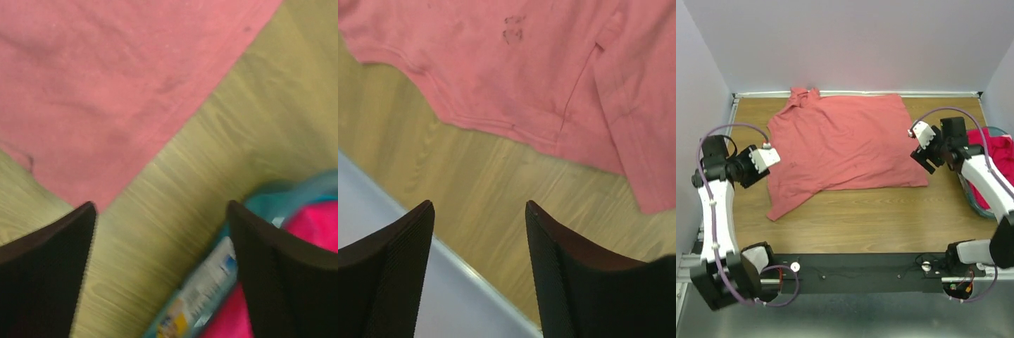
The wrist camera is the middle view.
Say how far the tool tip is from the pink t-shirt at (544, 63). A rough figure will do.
approx. 19 centimetres
